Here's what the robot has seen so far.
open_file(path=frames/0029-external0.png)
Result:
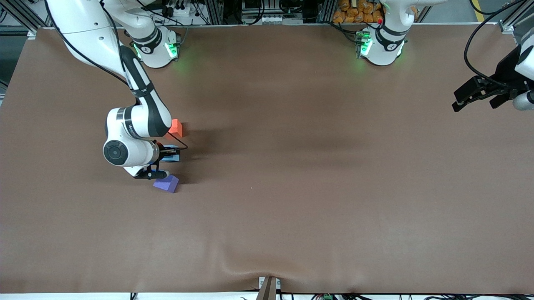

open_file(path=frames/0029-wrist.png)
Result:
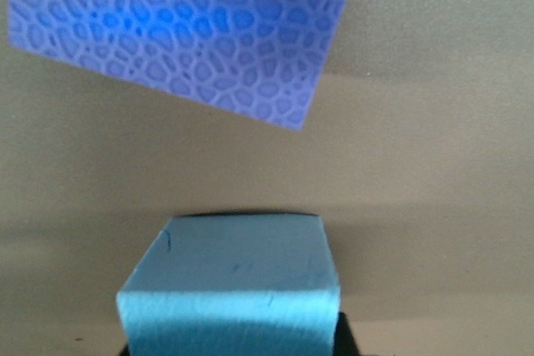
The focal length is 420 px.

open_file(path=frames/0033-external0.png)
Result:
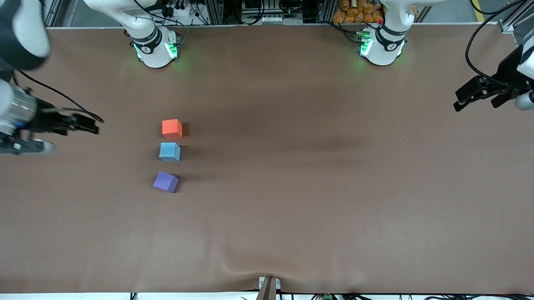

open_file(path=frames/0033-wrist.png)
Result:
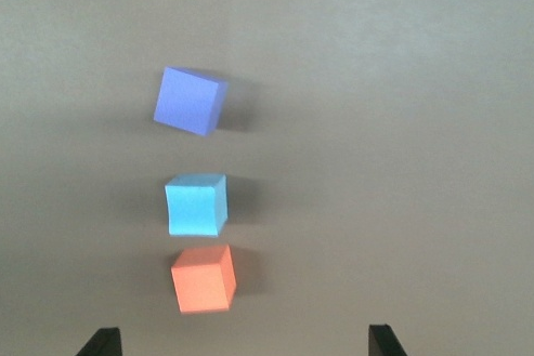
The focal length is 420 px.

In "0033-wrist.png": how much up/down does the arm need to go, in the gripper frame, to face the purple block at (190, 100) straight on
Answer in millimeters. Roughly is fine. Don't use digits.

one hundred twelve millimetres up

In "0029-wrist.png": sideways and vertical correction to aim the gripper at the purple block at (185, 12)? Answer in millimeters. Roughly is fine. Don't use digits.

six millimetres left, one hundred millimetres up

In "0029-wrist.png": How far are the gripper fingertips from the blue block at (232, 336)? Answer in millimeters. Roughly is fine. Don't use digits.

forty-eight millimetres

